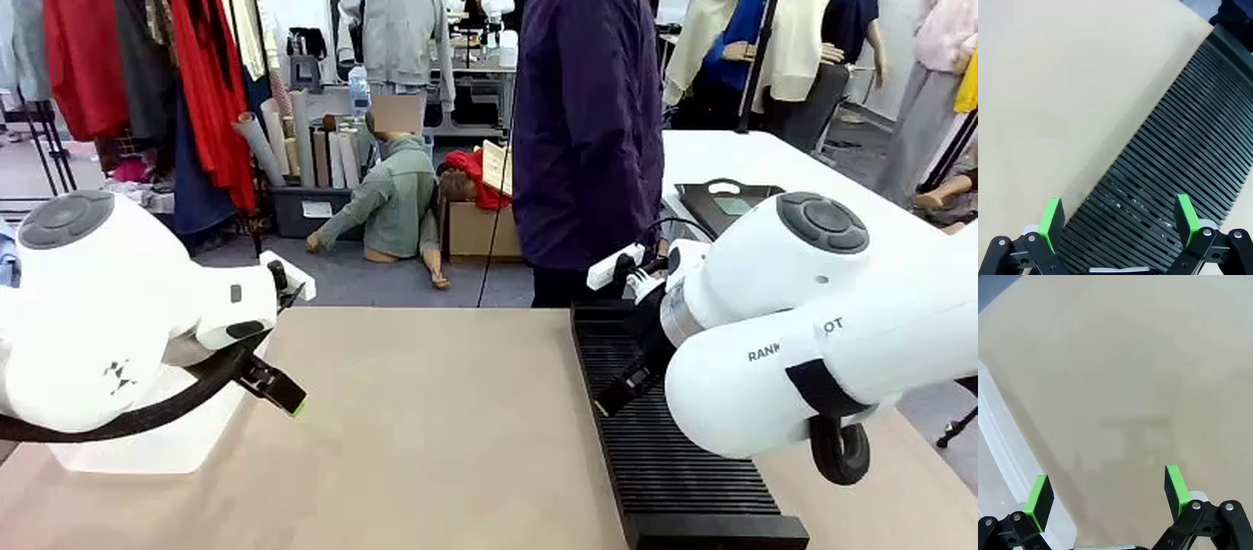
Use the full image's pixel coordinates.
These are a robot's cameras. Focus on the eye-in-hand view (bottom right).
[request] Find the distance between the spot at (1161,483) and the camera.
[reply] ~23 cm
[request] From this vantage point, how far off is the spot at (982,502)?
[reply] ~25 cm
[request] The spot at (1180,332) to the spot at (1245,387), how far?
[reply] ~11 cm
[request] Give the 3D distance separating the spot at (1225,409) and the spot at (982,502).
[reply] ~37 cm
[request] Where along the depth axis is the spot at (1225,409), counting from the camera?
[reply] ~24 cm
